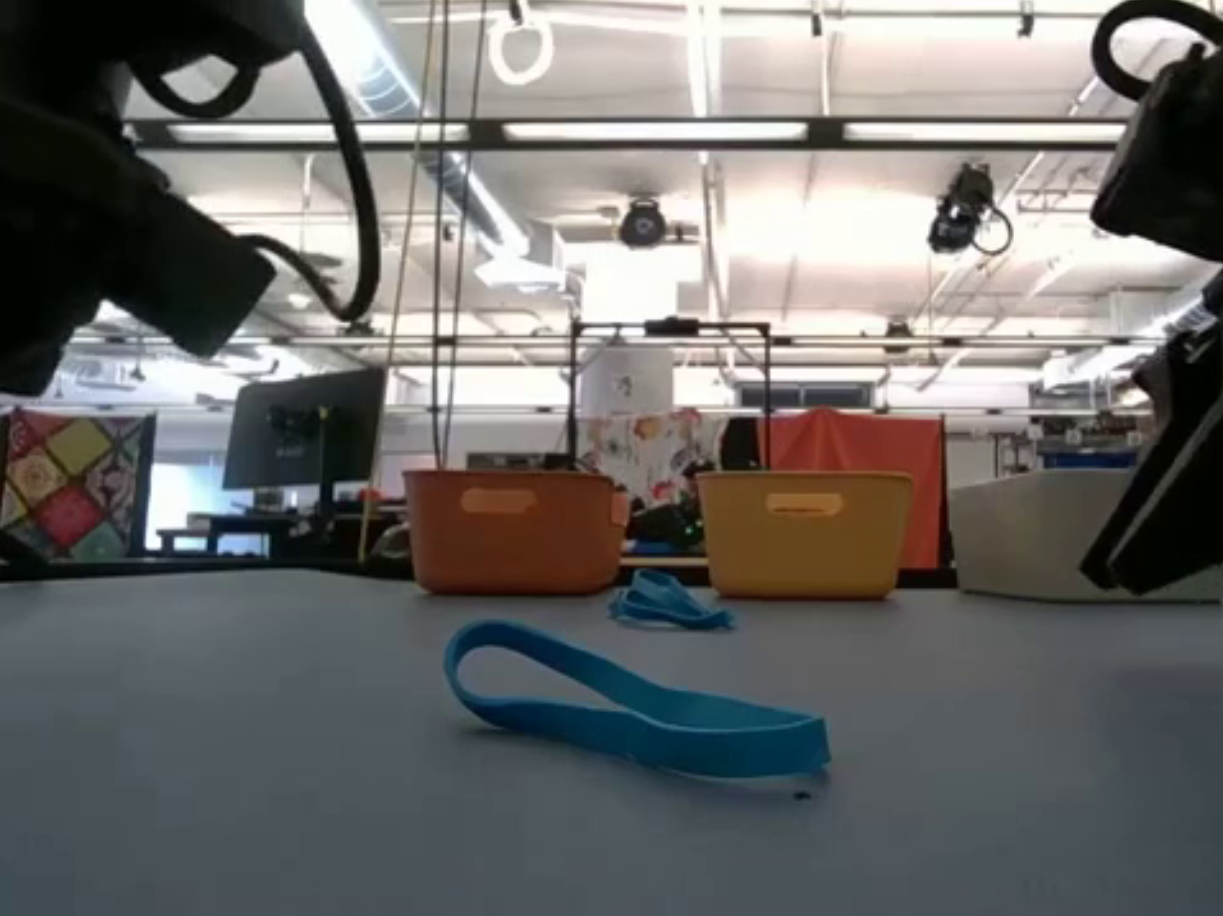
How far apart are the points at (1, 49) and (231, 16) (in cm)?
7.8
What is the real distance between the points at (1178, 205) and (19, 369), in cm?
37.5
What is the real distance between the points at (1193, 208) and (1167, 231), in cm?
1.8
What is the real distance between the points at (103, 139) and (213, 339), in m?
0.116
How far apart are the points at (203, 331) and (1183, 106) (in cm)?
34.2
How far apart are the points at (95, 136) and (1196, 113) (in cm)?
29.0
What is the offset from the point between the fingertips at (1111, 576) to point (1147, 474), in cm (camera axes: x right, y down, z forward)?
1.9, -2.8, 1.8
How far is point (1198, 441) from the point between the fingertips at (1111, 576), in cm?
4.5
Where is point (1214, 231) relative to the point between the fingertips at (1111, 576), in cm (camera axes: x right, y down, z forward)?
3.5, -9.9, 1.1
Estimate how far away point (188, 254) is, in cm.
30.0
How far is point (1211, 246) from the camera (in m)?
0.252
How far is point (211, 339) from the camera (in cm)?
33.7
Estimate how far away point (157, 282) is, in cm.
30.3
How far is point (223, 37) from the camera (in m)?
0.278
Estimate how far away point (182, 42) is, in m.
0.277
